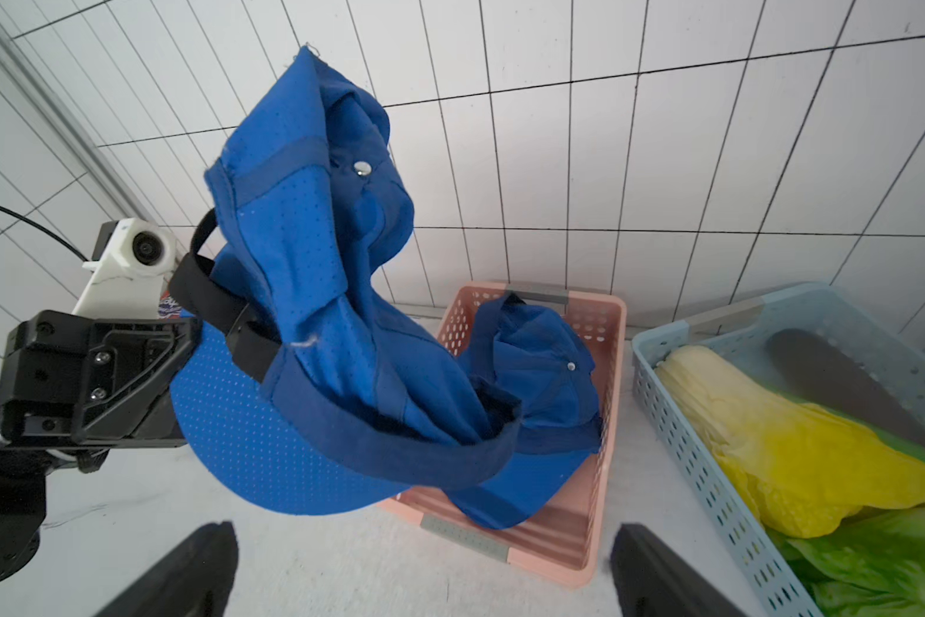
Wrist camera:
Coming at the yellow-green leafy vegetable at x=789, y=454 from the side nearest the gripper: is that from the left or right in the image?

Left

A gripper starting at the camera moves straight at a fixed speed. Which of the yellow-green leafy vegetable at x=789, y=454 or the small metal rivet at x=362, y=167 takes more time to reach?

The yellow-green leafy vegetable

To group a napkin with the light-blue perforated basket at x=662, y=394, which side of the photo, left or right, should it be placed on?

Right

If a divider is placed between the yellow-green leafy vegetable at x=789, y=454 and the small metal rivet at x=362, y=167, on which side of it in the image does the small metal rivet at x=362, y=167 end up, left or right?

Left

